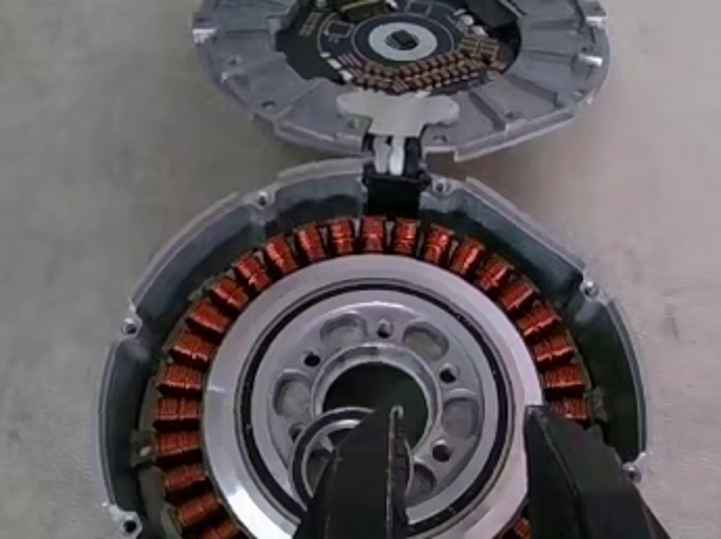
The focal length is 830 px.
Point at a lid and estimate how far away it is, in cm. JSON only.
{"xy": [379, 40], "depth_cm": 18.5}
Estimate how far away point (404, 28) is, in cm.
18.9
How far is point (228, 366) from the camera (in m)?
0.144
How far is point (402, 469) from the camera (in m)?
0.089
